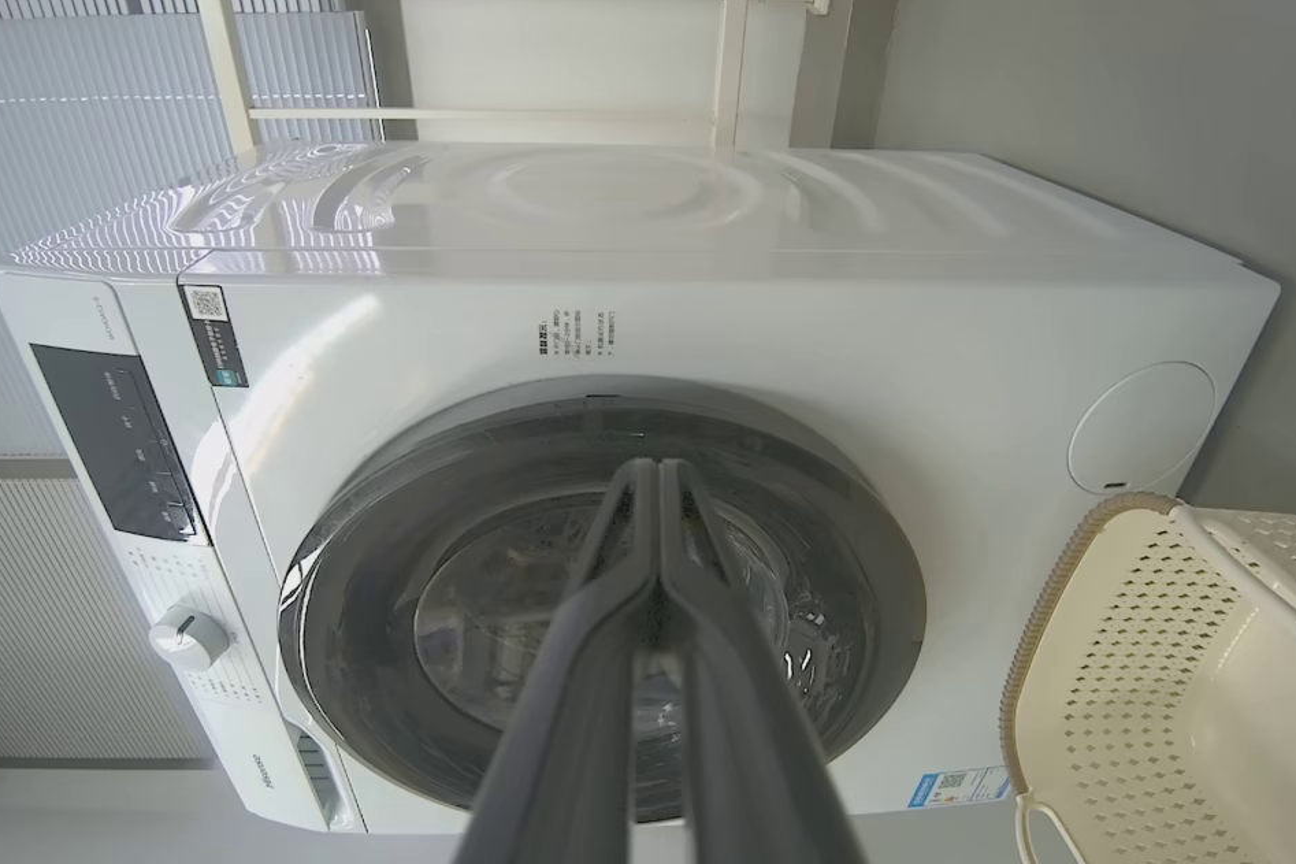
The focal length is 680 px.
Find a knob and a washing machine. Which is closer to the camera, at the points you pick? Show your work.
Knob: at (190, 640), depth ≈ 48.0 cm
Washing machine: at (367, 341), depth ≈ 38.0 cm
Compare the depths: 38.0 < 48.0
Closer: washing machine
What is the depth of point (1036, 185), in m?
0.572
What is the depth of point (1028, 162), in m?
0.662
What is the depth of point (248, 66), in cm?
100.3
